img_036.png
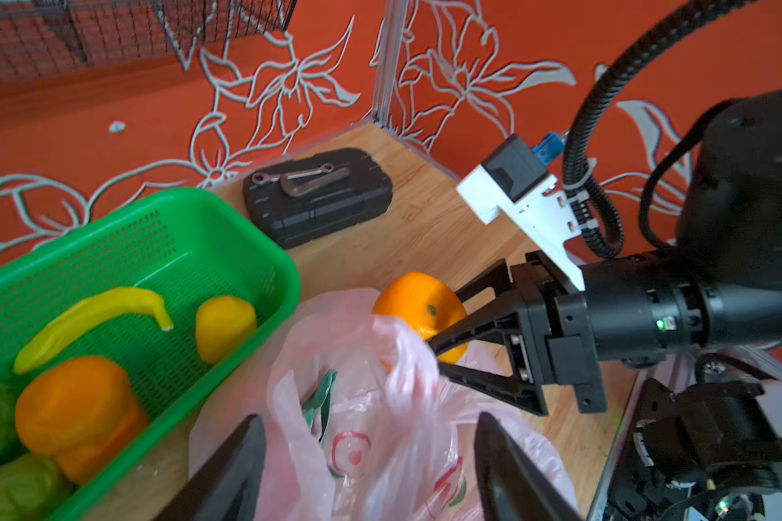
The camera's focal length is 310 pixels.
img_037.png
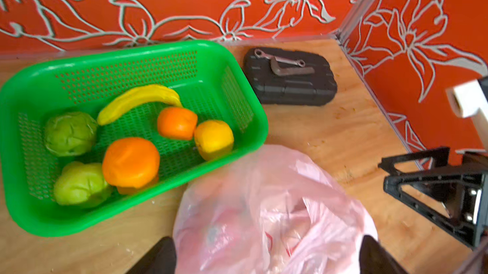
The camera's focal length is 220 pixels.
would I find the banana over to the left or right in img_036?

left

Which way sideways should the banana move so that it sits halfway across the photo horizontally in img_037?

right

